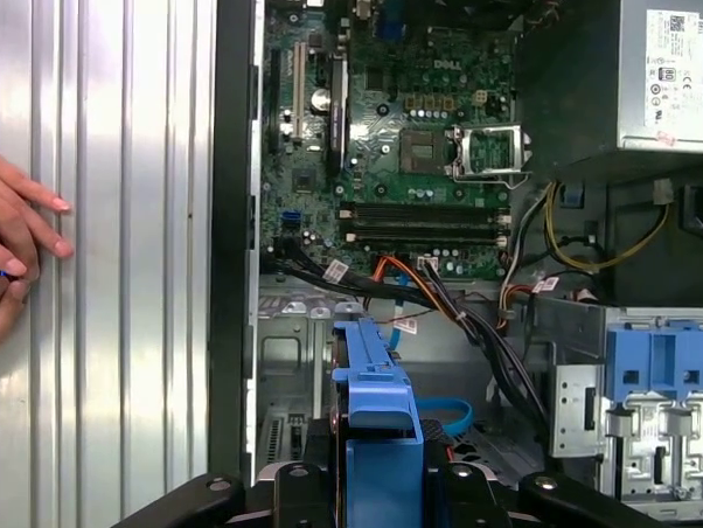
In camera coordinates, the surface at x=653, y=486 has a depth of 31.3 cm.
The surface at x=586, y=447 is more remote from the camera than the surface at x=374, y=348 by 11.7 cm.
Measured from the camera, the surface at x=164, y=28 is 42.6 cm away.
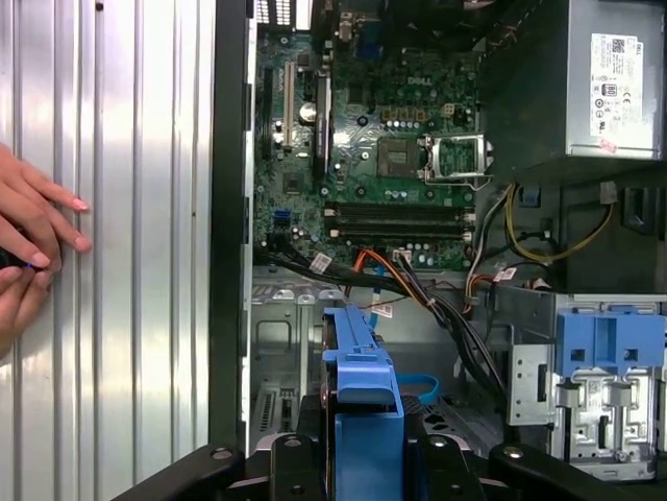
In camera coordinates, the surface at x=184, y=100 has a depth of 43.9 cm.
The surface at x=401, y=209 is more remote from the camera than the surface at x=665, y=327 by 12.9 cm.
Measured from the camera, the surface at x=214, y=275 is 27.1 cm away.
